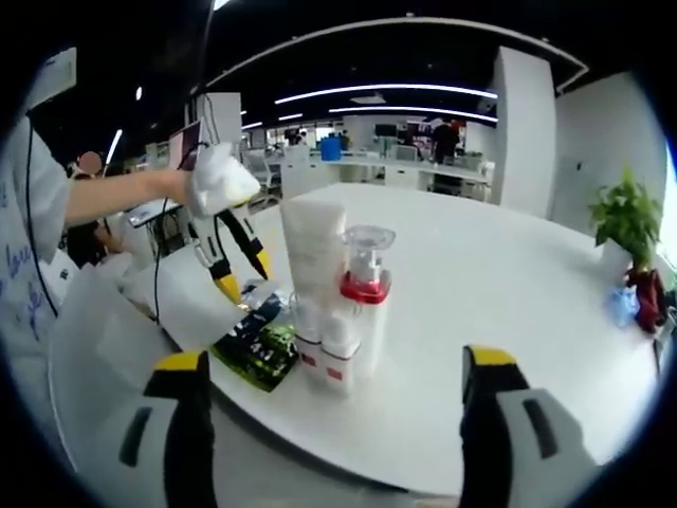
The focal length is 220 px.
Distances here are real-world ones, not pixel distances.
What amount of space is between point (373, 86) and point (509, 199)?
352.9cm

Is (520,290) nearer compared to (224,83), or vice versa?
(520,290)

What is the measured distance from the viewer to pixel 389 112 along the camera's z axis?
4642 millimetres

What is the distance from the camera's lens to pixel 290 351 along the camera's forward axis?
25.3cm

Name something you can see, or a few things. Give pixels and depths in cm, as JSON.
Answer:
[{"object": "white tube", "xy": [315, 277], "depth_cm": 18.5}]

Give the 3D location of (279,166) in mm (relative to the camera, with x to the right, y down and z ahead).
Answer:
(-846, -1284, 3064)

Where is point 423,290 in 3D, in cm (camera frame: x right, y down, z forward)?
(15.0, 6.5, 35.9)

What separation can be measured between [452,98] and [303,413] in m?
5.79

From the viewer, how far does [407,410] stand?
0.18m

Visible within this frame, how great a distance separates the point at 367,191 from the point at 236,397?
1.02 m

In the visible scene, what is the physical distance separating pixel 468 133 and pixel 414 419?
567.3 cm

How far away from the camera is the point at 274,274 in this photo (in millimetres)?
418

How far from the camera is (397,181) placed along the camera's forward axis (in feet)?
7.56

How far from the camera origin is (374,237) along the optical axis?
16.4 cm

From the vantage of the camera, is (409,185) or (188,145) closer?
(188,145)

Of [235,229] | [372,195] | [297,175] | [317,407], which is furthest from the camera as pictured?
[297,175]

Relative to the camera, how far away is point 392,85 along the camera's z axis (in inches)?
136.01

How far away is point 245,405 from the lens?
183 mm
